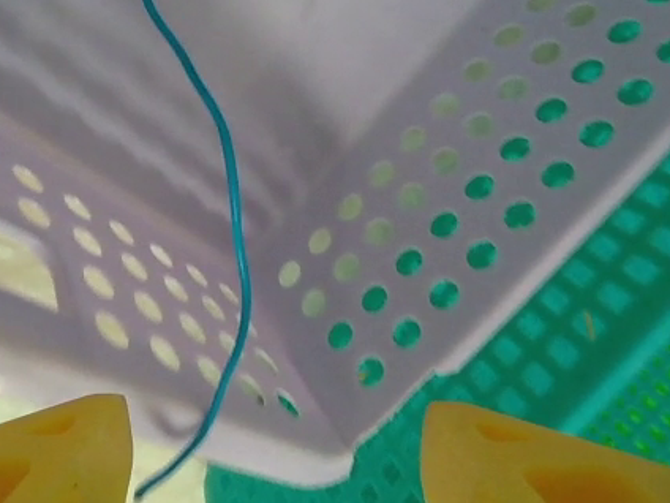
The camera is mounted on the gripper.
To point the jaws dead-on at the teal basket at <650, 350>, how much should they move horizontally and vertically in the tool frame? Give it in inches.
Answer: Move the gripper 3.7 in to the right and 1.2 in down.
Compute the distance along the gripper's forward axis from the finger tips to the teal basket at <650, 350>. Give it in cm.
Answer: Estimated 5.4 cm.
